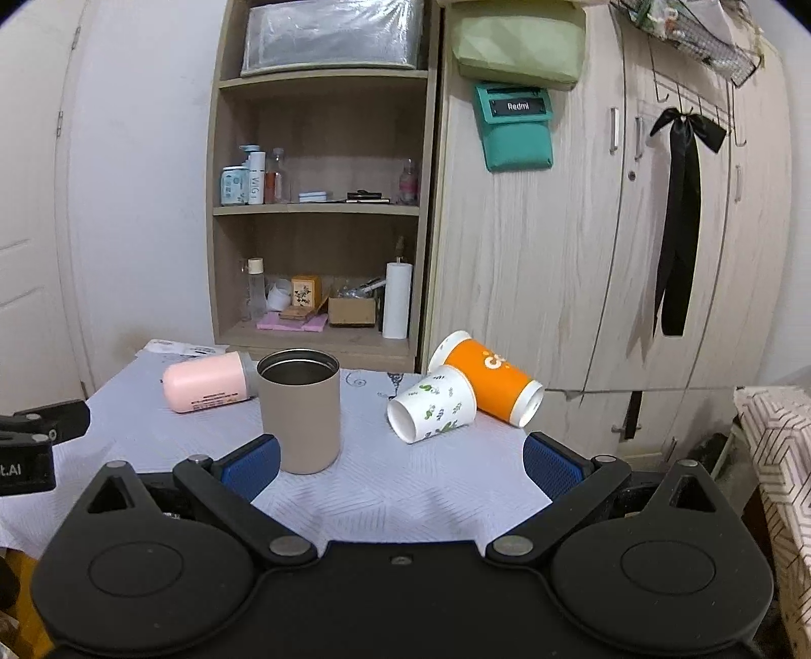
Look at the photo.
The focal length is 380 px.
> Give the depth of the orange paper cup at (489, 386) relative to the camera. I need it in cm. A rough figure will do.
That's 43 centimetres.
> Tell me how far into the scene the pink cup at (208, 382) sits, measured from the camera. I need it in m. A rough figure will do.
About 0.39 metres.
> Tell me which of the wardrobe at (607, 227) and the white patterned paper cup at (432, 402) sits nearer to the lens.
Going with the white patterned paper cup.
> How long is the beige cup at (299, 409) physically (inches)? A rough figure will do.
It comes to about 5 inches.
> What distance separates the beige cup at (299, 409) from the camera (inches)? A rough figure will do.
Looks like 12 inches.
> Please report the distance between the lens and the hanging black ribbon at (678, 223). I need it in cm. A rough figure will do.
Depth: 54 centimetres.
